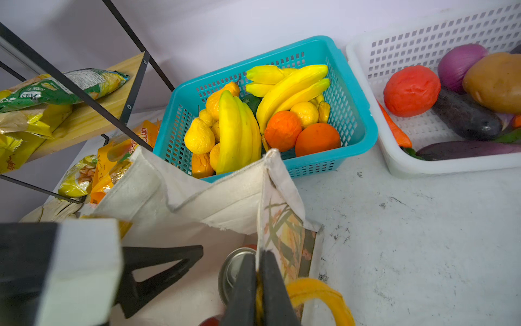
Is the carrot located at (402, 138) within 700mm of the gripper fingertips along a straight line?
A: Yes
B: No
A
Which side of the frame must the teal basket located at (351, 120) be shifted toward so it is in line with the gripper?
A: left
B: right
A
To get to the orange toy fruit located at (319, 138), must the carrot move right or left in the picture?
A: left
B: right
A
